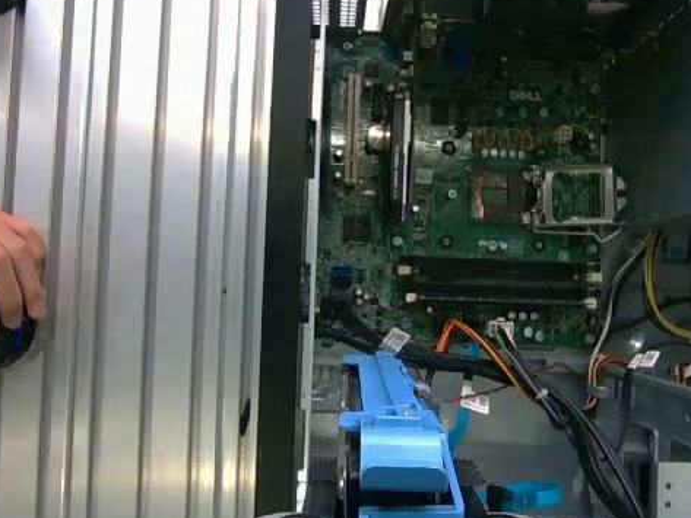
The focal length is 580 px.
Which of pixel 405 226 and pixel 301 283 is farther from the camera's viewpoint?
pixel 405 226

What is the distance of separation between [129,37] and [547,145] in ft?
1.162

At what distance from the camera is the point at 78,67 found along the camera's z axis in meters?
0.480

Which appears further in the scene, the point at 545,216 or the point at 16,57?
the point at 16,57

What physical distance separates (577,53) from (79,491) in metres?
0.505

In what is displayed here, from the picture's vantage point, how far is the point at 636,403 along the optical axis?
0.393 m

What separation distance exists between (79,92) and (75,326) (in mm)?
192

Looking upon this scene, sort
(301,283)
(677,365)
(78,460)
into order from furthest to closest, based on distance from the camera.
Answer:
(78,460) > (677,365) > (301,283)

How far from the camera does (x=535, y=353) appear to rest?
18.02 inches

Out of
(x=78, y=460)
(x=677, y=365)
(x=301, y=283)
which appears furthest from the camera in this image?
(x=78, y=460)

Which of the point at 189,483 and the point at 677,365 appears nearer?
the point at 677,365

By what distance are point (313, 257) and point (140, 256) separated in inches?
8.72

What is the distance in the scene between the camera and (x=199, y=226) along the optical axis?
47.5cm

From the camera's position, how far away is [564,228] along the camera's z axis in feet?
1.506

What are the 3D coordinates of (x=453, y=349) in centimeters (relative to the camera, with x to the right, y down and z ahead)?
(8.0, 6.7, 42.9)

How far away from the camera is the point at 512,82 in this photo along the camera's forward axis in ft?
1.535

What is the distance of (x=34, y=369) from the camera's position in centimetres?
46.5

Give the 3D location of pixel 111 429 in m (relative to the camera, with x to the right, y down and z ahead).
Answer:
(-0.187, 0.137, 0.463)

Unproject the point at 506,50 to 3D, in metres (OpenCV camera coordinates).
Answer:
(0.113, -0.147, 0.406)

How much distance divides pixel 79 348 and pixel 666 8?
1.623ft

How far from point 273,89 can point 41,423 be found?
13.51 inches

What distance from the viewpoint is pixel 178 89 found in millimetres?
480

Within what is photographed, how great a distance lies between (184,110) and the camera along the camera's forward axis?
479 mm
